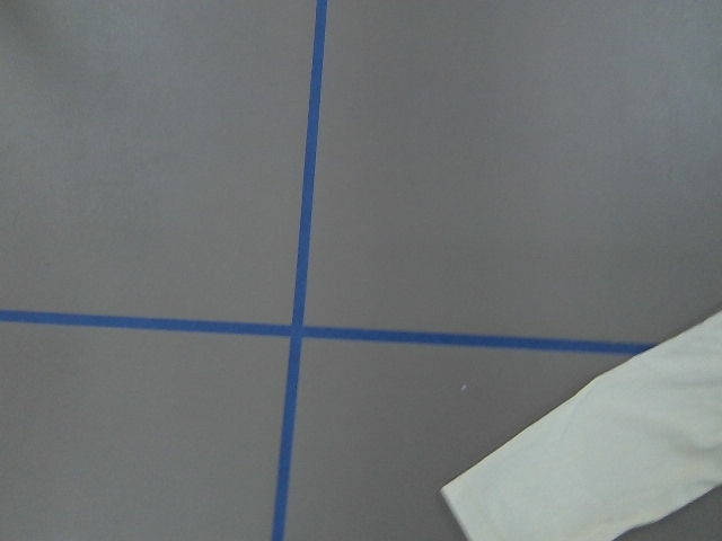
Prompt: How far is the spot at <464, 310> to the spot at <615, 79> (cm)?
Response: ~25.5 cm

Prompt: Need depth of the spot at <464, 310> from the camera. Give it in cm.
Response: Estimated at 42.7 cm.

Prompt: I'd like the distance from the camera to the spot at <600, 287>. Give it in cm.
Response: It's about 43.3 cm away.

